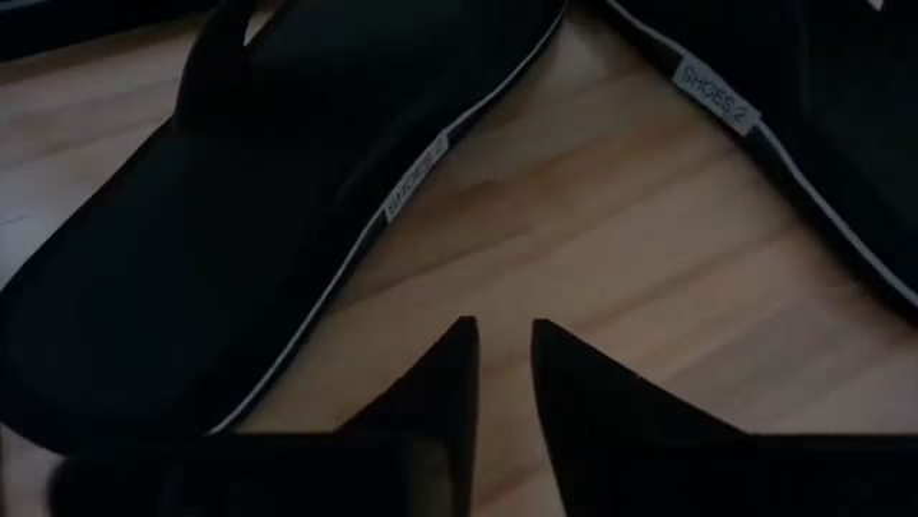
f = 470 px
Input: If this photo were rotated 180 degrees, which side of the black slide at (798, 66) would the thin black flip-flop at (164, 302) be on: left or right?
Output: right
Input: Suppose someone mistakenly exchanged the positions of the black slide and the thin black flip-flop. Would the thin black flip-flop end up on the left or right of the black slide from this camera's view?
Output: right
